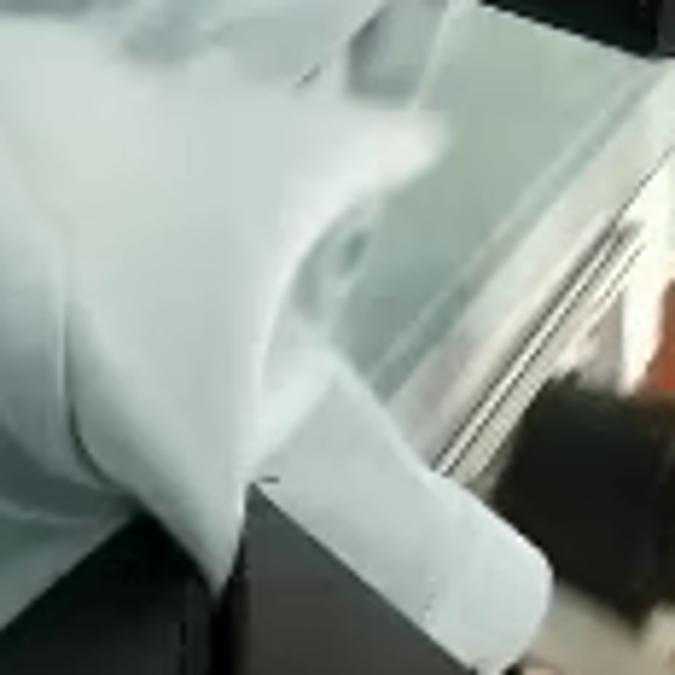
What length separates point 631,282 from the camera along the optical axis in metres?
0.819

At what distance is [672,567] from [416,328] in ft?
0.502

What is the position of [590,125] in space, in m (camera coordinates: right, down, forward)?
(0.127, -0.107, 0.714)

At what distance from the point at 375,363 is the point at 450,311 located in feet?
0.238

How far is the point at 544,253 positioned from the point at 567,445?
10.1 centimetres

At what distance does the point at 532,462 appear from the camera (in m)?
0.639

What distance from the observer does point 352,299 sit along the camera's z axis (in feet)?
1.657

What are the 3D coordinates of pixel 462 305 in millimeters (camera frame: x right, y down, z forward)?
(53, -14, 604)

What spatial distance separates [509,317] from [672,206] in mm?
274

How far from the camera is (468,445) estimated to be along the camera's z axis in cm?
62.5

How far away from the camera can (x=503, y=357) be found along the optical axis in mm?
663

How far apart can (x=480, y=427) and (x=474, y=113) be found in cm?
14.6

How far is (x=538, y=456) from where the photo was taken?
0.639 m

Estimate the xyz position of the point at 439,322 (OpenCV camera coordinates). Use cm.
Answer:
(4.2, -0.6, 58.3)

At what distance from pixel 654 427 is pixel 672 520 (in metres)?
0.046

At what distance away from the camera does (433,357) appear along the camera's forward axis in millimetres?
585

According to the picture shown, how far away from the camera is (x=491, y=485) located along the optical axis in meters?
0.632

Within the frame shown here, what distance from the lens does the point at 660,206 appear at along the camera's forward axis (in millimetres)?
868
